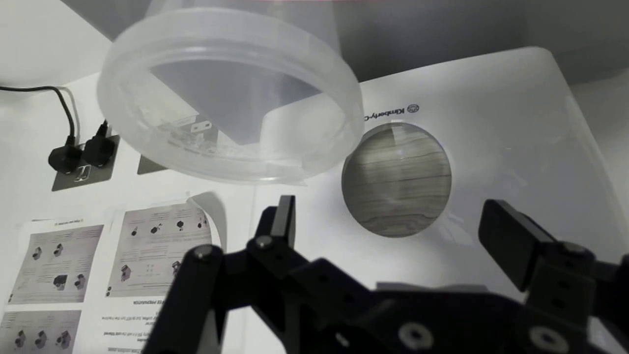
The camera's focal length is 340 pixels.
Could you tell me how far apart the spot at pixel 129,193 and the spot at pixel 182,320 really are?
Around 50.8 centimeters.

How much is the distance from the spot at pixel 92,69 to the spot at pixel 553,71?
The distance is about 75.6 centimeters.

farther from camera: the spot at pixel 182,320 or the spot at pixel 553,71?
I'd go with the spot at pixel 553,71.

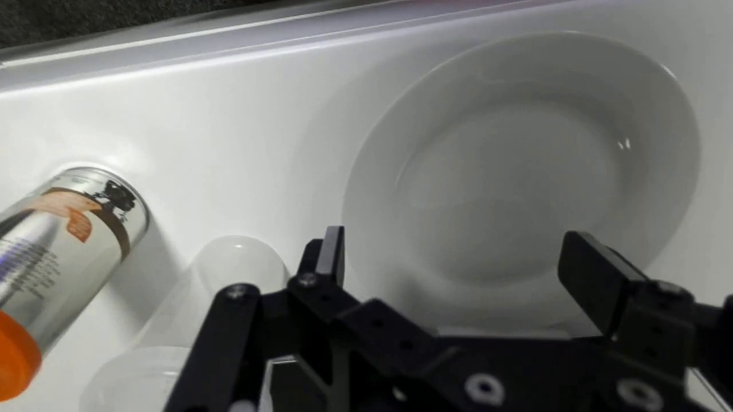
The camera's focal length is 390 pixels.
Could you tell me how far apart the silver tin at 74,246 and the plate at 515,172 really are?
Around 28.5 centimeters.

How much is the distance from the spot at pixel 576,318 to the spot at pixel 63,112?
The distance is about 42.8 centimeters.

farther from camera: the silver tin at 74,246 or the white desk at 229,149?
I'd go with the white desk.

